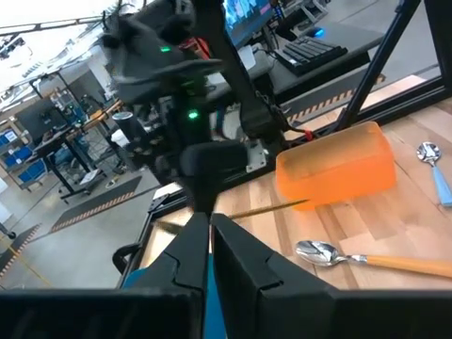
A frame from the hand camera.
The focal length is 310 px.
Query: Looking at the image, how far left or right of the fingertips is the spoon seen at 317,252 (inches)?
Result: Right 7.2 in.
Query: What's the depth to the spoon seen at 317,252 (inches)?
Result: 17.1 in.
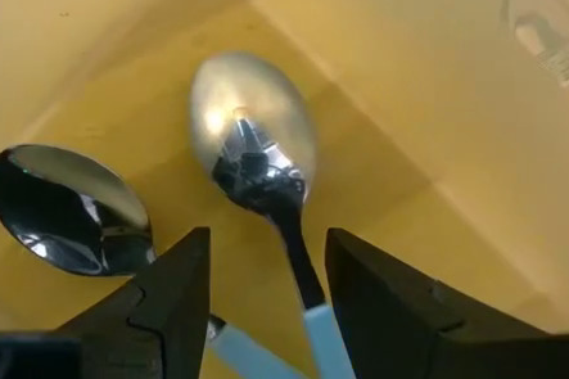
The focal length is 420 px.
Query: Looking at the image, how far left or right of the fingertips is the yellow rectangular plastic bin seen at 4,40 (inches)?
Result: Left 2.7 in.
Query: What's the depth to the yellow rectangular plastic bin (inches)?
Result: 4.2 in.
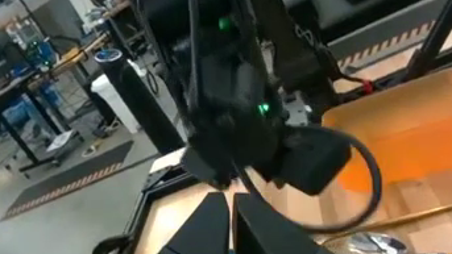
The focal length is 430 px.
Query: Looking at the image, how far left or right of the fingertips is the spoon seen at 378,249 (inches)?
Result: Right 7.2 in.
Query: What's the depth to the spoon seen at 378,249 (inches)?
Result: 17.2 in.
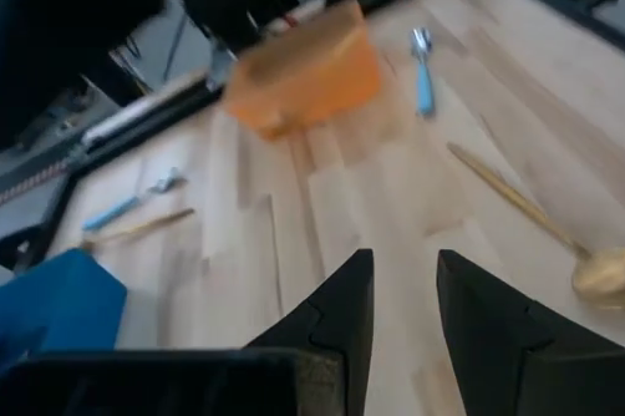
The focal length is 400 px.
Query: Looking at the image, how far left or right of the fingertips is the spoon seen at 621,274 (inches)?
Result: Right 5.4 in.
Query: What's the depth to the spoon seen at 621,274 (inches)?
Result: 9.2 in.
